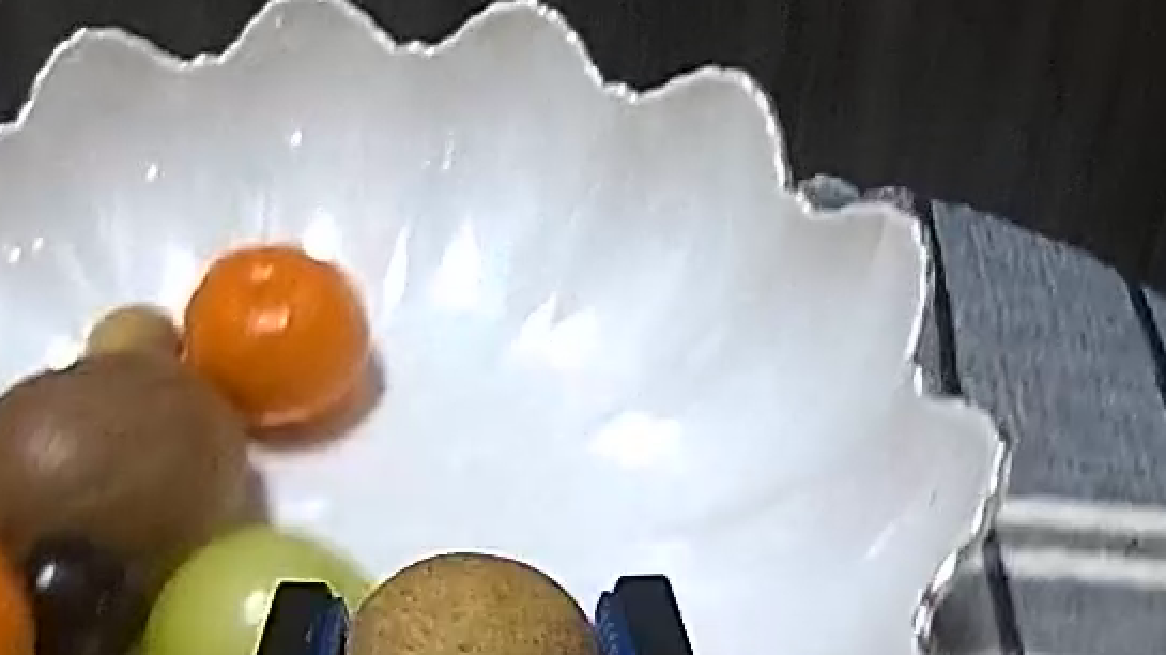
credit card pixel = no credit card in view
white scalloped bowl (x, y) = (x=621, y=298)
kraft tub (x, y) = no kraft tub in view
